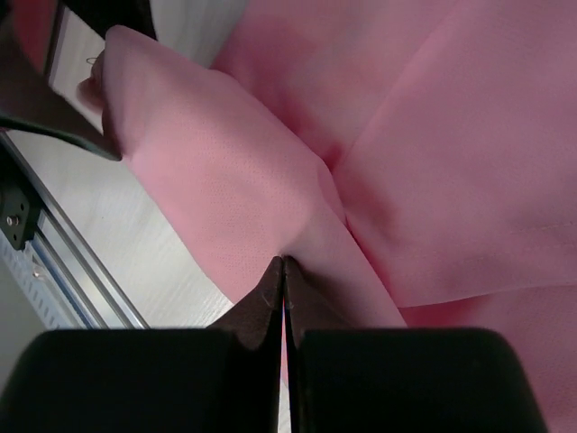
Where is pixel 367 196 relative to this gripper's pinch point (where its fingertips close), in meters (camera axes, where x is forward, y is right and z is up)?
(0.008, 0.038, 0.030)

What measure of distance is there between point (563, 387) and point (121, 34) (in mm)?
221

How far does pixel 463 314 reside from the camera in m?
0.144

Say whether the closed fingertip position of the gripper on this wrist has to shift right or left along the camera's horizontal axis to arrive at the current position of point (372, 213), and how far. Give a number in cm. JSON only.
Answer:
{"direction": "right", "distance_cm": 4.0}

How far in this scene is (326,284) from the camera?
0.134 m

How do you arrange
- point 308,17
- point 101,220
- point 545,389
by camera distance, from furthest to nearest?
1. point 101,220
2. point 308,17
3. point 545,389

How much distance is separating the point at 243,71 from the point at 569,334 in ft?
0.592

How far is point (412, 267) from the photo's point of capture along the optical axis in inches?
5.88

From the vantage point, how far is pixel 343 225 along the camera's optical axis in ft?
0.454

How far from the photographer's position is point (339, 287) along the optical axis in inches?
5.23

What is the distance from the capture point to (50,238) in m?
0.319

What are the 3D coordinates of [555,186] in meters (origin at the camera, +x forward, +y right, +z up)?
(0.122, 0.094, 0.011)

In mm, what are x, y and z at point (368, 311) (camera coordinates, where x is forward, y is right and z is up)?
(131, 30, -35)

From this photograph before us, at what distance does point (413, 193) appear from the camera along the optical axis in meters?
0.147

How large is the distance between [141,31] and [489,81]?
142 millimetres

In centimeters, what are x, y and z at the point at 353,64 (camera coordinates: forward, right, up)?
(15.1, 2.9, 6.6)

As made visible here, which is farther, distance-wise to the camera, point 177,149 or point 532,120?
point 177,149

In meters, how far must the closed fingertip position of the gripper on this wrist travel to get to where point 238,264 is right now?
0.022

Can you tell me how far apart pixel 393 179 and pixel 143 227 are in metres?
0.179

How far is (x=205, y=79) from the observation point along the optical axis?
0.144 m

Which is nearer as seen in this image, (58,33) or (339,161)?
(339,161)

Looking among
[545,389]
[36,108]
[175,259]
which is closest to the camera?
[36,108]

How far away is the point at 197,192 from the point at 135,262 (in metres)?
0.141

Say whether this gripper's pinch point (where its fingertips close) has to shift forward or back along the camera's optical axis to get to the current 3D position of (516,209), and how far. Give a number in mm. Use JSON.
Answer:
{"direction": "back", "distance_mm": 20}

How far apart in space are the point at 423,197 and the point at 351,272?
4.5cm

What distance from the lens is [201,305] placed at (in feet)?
0.759

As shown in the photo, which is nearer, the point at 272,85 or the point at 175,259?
the point at 272,85
